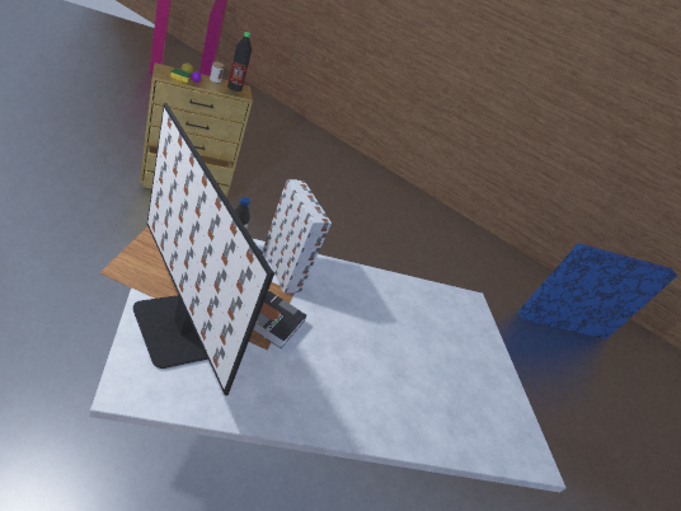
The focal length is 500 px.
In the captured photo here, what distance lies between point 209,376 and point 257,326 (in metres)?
0.208

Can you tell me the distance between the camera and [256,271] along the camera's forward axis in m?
0.833

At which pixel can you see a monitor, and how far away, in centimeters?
(200,265), 103.0 centimeters

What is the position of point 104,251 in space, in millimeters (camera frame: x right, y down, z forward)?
(-1236, -26, 2471)

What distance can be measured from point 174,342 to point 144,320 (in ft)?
0.325

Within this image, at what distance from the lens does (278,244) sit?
1501mm

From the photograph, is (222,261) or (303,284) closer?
(222,261)

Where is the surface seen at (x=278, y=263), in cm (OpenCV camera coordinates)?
(-19.2, 2.5, 150.3)

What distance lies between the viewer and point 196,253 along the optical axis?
1.040 m

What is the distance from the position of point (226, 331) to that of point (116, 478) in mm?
1123

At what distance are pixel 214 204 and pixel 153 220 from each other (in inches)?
15.78

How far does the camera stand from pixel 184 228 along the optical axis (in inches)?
42.50

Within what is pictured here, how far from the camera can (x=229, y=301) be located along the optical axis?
93.1 centimetres

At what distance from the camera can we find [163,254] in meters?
1.220

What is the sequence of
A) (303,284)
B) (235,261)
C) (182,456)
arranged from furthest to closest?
(182,456) > (303,284) > (235,261)

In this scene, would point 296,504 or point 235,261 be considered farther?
point 296,504

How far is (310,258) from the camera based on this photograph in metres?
1.422

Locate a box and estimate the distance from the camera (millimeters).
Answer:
[295, 235], 1410 millimeters

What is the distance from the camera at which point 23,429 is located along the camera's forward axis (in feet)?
5.434
